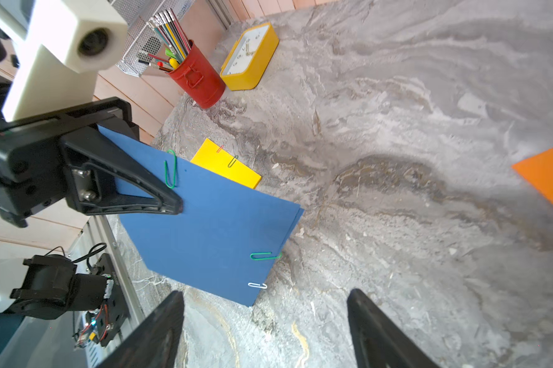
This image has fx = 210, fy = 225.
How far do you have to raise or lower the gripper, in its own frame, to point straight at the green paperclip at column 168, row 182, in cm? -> Go 2.1 cm up.
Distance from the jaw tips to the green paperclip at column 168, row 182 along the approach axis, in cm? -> About 7.2 cm, forward only.
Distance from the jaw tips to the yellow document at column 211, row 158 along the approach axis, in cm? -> About 37.1 cm, forward only.
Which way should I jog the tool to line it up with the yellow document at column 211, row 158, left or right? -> From what I can see, left.
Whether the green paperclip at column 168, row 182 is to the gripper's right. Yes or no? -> No.
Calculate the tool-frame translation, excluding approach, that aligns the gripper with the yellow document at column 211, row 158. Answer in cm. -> The gripper should go 12.6 cm left and 7.1 cm down.
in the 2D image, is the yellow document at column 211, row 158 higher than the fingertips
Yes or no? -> Yes.
